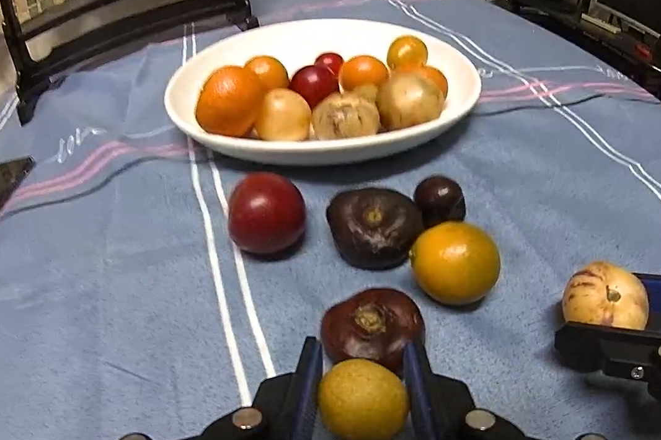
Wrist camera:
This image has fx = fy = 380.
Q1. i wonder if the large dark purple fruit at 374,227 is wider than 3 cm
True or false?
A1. true

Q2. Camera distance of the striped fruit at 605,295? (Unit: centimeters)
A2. 13.1 cm

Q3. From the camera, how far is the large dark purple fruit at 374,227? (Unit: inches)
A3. 7.2 in

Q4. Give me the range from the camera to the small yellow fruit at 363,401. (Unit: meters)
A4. 0.100 m

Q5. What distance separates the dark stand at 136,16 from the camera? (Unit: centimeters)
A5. 39.2 cm

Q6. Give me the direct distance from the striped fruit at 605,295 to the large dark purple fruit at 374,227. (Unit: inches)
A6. 4.3 in

